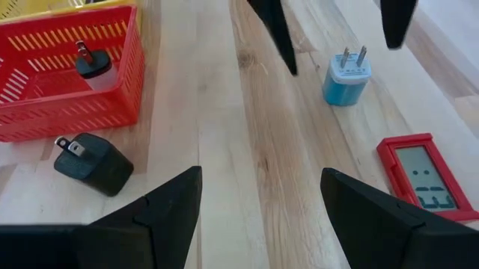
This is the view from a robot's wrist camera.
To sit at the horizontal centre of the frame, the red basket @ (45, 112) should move right.
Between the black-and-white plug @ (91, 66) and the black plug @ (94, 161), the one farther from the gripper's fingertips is the black-and-white plug.
